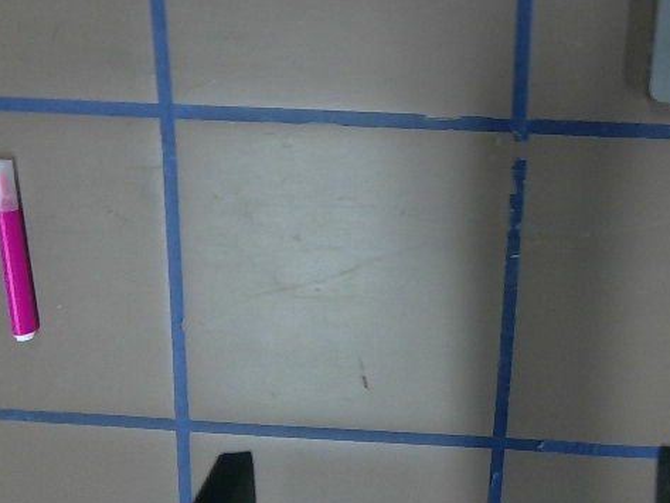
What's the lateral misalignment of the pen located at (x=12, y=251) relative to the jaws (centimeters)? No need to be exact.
left: 28

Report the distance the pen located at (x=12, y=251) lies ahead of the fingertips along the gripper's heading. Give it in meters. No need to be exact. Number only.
0.29

